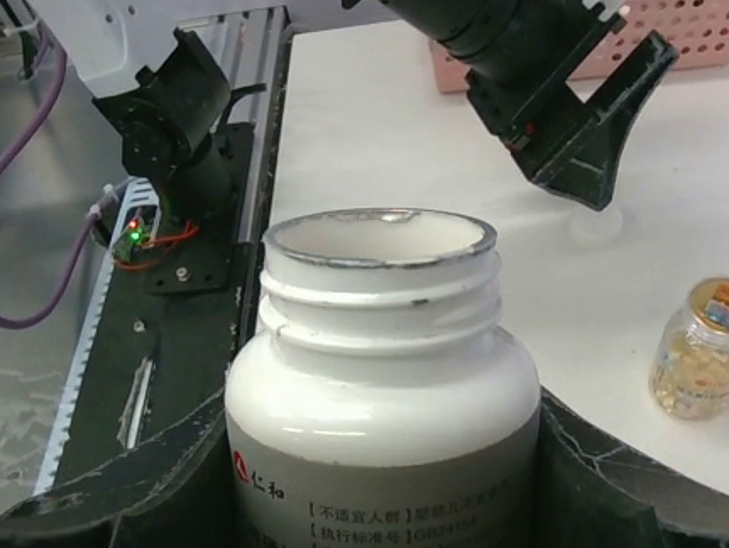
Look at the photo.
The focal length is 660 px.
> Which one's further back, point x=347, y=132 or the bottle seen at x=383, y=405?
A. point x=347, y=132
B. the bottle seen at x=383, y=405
A
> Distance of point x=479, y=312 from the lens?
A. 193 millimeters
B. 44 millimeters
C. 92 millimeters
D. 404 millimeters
C
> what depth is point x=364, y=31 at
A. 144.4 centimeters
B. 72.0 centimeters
B
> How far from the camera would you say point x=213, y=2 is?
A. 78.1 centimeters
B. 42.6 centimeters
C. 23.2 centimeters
A
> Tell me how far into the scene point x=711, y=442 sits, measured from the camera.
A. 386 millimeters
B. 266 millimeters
A
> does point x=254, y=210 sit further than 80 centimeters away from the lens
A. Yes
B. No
B
